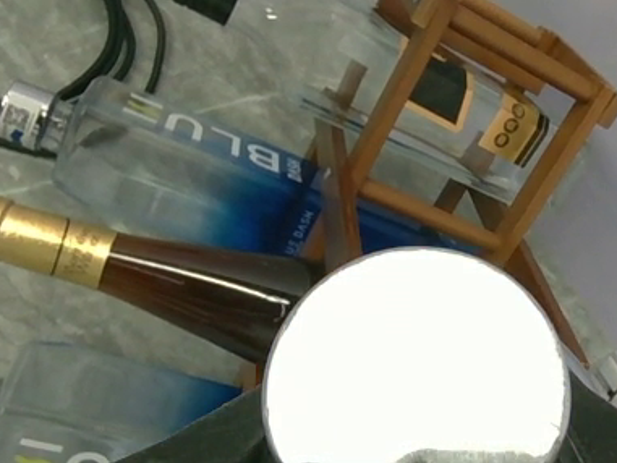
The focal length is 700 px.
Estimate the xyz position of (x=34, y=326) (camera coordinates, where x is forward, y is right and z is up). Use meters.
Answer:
(0.478, -0.165, -0.059)

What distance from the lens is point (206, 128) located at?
45.0cm

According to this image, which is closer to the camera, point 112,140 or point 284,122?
point 112,140

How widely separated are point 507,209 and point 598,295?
0.218 meters

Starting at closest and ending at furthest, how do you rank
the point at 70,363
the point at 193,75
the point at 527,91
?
the point at 70,363
the point at 527,91
the point at 193,75

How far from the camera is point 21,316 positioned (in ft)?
1.565

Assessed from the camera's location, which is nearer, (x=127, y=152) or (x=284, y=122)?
(x=127, y=152)

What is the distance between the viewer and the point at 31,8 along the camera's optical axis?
0.524 meters

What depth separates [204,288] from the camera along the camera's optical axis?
36.0cm

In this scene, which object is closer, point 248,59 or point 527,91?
point 527,91

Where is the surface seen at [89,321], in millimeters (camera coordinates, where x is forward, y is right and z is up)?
(489, -136, -58)

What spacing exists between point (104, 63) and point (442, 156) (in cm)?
23.9

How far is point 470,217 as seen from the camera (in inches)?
19.35

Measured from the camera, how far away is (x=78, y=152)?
42.3cm

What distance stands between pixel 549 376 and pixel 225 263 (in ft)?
0.978

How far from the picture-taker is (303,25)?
39.6 centimetres

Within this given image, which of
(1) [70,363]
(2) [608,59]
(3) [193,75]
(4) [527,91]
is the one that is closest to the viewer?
(1) [70,363]

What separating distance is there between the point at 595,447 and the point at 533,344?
0.047 feet

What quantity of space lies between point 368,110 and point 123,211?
6.13 inches

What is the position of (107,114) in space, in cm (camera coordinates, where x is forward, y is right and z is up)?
(41.8, -10.6, 6.4)

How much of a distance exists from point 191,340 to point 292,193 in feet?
0.436

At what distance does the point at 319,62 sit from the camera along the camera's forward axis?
0.402 m

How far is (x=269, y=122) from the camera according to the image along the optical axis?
1.841 feet
